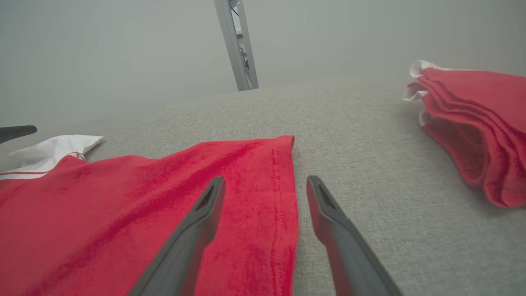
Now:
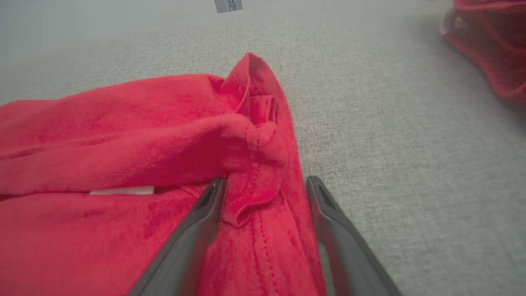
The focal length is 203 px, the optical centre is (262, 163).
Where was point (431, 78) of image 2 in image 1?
[413, 165]
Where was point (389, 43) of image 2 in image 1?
[380, 132]
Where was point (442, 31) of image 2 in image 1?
[421, 123]
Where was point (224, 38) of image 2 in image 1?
[250, 120]
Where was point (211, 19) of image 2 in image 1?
[237, 99]
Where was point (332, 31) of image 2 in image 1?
[335, 119]
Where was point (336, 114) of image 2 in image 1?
[342, 194]
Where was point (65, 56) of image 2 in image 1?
[114, 123]
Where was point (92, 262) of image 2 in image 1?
out of view
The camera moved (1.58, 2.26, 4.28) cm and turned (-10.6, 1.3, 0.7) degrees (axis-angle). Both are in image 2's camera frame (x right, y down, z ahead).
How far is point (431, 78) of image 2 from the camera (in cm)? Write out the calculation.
In image 1: (413, 165)
Lens distortion: too large to triangulate
Estimated depth ≈ 12.5 cm
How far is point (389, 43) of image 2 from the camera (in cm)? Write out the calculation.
In image 1: (380, 132)
Lens distortion: small
With the camera's turn undone = (380, 132) rotated by (10.6, -1.3, -0.7) degrees = (379, 91)
Parallax in y = 91 − 43 = 48 px
Pixels from centre = 91 − 163 = -72 px
Depth = (focal length × move down − pixels from centre × move ahead) / parallax = (203 × 2.26 − (-72) × 4.28) / 48 = (458.78 − (-308.16)) / 48 = 766.94 / 48 = 16.0 cm
